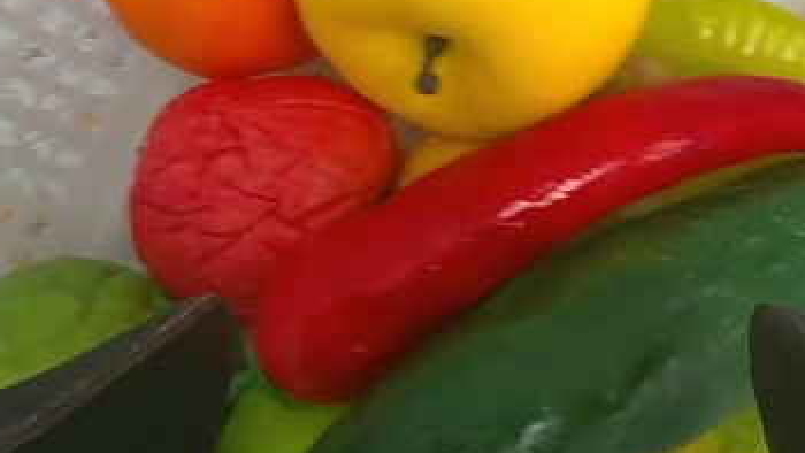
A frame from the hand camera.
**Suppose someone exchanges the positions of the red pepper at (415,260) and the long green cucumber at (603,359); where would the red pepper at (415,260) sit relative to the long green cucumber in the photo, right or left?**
right

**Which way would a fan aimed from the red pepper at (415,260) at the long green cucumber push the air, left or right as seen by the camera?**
right

